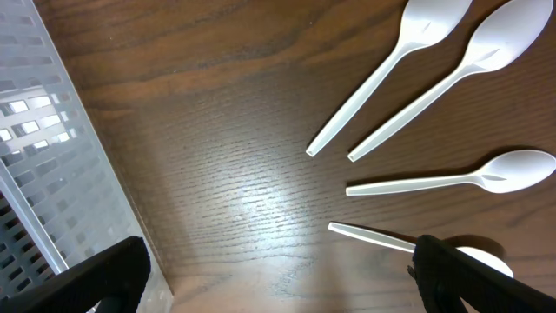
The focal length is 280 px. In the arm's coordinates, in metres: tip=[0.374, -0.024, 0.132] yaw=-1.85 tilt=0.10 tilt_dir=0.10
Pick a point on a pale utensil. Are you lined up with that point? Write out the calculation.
Pale utensil: at (518, 169)
Where the gripper would land: (283, 140)
Offset right in the image ~ 0.189 m
Offset up in the image ~ -0.019 m
Image right, in the arm's axes = (cos(yaw), sin(yaw)) = (cos(-1.85), sin(-1.85)) = (-0.276, -0.961)
Image up, in the arm's axes = (-sin(yaw), cos(yaw)) = (0.961, -0.276)
Move = offset right * image right + offset up * image up = 0.189 * (-0.276, -0.961) + (-0.019) * (0.961, -0.276) = (-0.070, -0.176) m
Goal = tip + move = (0.374, -0.024) + (-0.070, -0.176) = (0.304, -0.200) m
Length of the move = sqrt((-0.070)**2 + (-0.176)**2) = 0.189 m
Lined up (within 0.02 m)? 0.189 >= 0.02, so no
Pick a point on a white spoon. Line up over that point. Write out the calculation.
White spoon: at (510, 29)
Where the gripper would land: (283, 140)
Offset right in the image ~ 0.153 m
Offset up in the image ~ 0.084 m
Image right, in the arm's axes = (cos(yaw), sin(yaw)) = (cos(-1.85), sin(-1.85)) = (-0.276, -0.961)
Image up, in the arm's axes = (-sin(yaw), cos(yaw)) = (0.961, -0.276)
Move = offset right * image right + offset up * image up = 0.153 * (-0.276, -0.961) + 0.084 * (0.961, -0.276) = (0.038, -0.170) m
Goal = tip + move = (0.374, -0.024) + (0.038, -0.170) = (0.412, -0.194) m
Length of the move = sqrt(0.038**2 + (-0.170)**2) = 0.174 m
Lined up to begin with (within 0.02 m)? 0.174 >= 0.02, so no
